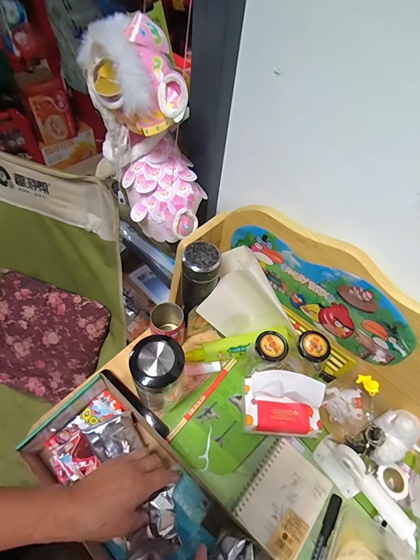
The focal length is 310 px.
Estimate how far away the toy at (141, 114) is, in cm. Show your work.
Endpoints: (115, 12), (177, 242)
Physical size ≈ 36.9 cm
Apparent size = √((177 − 115)² + (242 − 12)²) = 238 px
Depth = focal length × physical size / apparent size = 310 × 36.9 / 238 = 48.1 cm
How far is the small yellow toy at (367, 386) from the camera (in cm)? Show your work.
Endpoints: (358, 374), (378, 393)
Physical size ≈ 4.4 cm
Apparent size = √((378 − 358)² + (393 − 374)²) = 28 px
Depth = focal length × physical size / apparent size = 310 × 4.4 / 28 = 48.7 cm
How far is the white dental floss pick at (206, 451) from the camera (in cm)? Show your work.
Endpoints: (209, 425), (205, 470)
Physical size ≈ 7.6 cm
Apparent size = √((209 − 205)² + (470 − 425)²) = 45 px
Depth = focal length × physical size / apparent size = 310 × 7.6 / 45 = 52.4 cm
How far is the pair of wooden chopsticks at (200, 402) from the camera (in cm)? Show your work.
Endpoints: (233, 358), (166, 441)
Physical size ≈ 19.3 cm
Apparent size = √((233 − 166)² + (441 − 358)²) = 107 px
Depth = focal length × physical size / apparent size = 310 × 19.3 / 107 = 55.9 cm
